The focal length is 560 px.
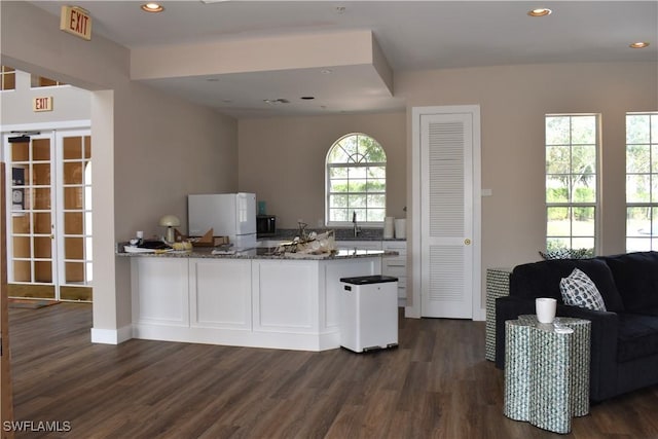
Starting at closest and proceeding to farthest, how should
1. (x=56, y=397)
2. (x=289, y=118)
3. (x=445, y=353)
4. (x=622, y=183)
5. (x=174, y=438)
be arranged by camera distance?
(x=174, y=438)
(x=56, y=397)
(x=445, y=353)
(x=622, y=183)
(x=289, y=118)

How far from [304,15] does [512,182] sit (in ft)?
10.0

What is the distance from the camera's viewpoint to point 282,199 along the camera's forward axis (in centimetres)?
812

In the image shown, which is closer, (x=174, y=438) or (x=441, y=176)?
(x=174, y=438)

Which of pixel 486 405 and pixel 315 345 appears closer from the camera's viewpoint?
pixel 486 405

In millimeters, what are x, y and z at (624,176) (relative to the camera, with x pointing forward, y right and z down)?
(6008, 3179, -464)

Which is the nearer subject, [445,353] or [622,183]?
[445,353]

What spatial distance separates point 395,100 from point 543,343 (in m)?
4.03

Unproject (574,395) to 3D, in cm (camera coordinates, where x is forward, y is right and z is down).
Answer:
(331, 145, 104)

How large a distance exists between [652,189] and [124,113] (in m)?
5.61

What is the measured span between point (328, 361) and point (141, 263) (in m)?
2.11

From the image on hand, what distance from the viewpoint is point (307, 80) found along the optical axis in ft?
18.0

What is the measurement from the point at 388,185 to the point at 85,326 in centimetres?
415

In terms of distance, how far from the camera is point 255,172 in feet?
26.8

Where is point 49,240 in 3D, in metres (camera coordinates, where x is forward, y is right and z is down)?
(7.22, -3.61, 0.27)

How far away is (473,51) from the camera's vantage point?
18.1 feet

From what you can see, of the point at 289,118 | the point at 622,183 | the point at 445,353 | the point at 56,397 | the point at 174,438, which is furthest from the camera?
the point at 289,118

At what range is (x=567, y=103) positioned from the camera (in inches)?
239

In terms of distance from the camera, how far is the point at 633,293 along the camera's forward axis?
443 centimetres

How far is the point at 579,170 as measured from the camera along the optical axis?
6.29 metres

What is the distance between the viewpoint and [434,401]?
3662 millimetres

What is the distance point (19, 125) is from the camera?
7.05 metres

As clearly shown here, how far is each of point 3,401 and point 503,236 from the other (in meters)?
5.09
